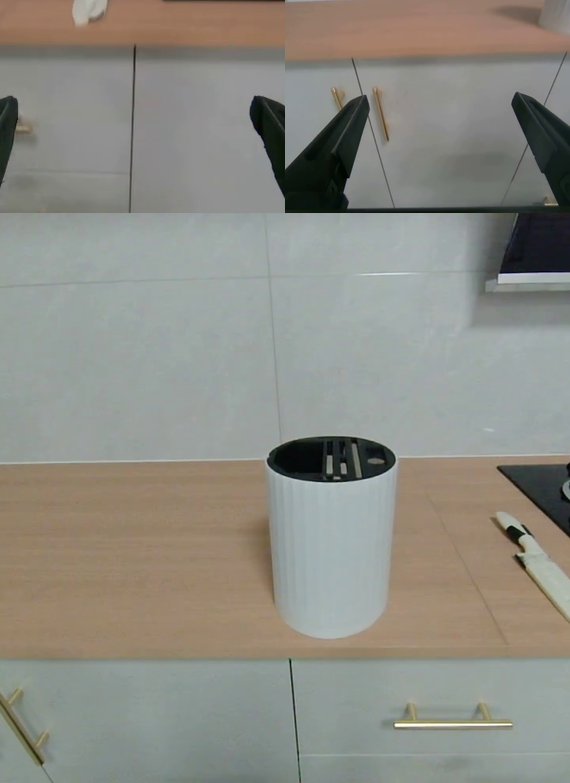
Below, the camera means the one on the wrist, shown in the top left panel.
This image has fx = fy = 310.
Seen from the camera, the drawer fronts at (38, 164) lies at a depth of 511 mm.
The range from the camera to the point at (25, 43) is 340 mm.
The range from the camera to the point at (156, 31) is 342 mm.
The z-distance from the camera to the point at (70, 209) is 600 mm.
